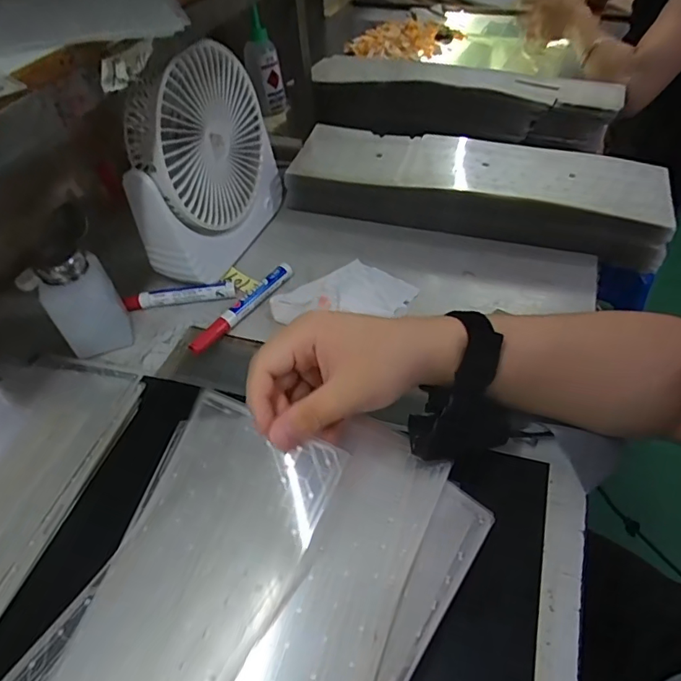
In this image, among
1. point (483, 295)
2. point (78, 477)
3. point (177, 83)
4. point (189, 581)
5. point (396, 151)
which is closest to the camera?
point (189, 581)

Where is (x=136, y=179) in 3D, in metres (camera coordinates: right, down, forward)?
(-0.177, -0.140, 0.446)

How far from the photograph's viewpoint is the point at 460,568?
12.08 inches

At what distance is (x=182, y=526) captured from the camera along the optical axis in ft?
0.99

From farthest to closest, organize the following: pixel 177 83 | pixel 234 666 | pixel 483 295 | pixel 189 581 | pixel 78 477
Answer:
pixel 483 295 > pixel 177 83 > pixel 78 477 > pixel 189 581 > pixel 234 666

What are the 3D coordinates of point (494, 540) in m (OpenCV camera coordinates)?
(0.106, 0.137, 0.323)

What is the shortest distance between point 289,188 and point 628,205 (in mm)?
382

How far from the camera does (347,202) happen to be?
1.990 feet

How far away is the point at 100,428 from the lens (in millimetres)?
408

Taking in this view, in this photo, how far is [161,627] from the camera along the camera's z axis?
10.55 inches

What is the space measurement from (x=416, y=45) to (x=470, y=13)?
14.15 inches

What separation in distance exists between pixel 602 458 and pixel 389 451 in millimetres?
172

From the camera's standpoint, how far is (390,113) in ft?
2.42

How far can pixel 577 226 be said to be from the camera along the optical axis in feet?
1.72

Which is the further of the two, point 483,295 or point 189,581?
point 483,295

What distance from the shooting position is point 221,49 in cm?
48.9

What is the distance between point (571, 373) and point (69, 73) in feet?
1.26

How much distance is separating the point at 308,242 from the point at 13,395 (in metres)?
0.35

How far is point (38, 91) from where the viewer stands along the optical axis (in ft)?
0.98

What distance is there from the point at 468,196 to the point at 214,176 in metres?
0.27

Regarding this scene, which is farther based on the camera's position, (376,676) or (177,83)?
(177,83)

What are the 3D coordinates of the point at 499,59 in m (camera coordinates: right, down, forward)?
(0.391, -0.682, 1.228)

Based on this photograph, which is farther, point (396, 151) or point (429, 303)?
point (396, 151)
